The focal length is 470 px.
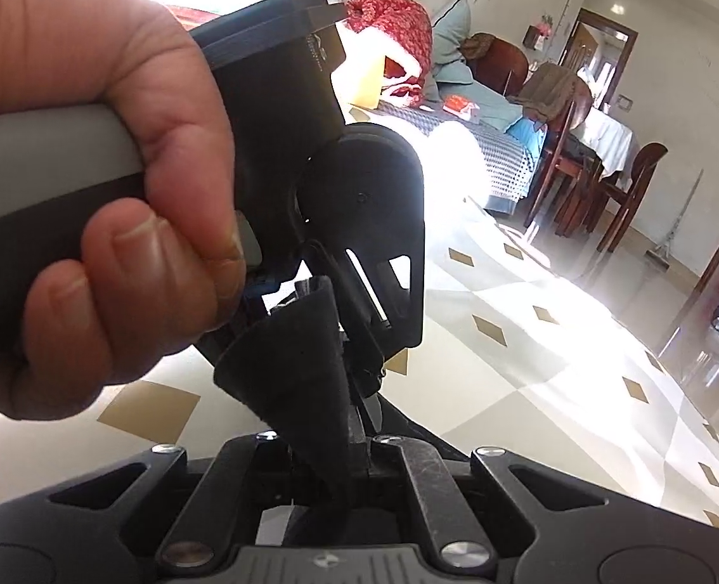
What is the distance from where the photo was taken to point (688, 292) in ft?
11.786

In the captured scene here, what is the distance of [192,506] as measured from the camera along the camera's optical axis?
0.066m

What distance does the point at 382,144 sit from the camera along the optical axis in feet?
0.462

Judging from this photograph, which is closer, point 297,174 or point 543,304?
point 297,174

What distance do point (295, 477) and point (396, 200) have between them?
0.312ft

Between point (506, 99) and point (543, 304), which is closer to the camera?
point (543, 304)

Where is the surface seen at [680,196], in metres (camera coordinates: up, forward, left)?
(0.943, 3.798, -3.169)

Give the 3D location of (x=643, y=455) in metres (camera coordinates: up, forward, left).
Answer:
(-0.165, 0.404, -0.298)

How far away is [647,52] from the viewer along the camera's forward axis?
3571 millimetres

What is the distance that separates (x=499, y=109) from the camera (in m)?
2.007

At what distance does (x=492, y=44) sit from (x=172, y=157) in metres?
2.526

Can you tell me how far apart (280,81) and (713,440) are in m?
0.794

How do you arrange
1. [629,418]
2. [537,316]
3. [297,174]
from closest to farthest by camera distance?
1. [297,174]
2. [629,418]
3. [537,316]

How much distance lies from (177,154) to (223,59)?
0.044 m

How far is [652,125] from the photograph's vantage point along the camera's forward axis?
3794 mm

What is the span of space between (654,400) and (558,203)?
2083 millimetres

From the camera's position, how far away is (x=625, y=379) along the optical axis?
1.812 ft

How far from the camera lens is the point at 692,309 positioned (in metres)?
3.187

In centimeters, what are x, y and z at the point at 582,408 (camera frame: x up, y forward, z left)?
(-11.5, 42.9, -22.6)

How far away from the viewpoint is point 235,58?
112 millimetres

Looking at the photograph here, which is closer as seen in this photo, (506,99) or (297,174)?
(297,174)

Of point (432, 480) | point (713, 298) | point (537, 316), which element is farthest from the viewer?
point (713, 298)

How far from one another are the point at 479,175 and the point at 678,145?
135.58 inches
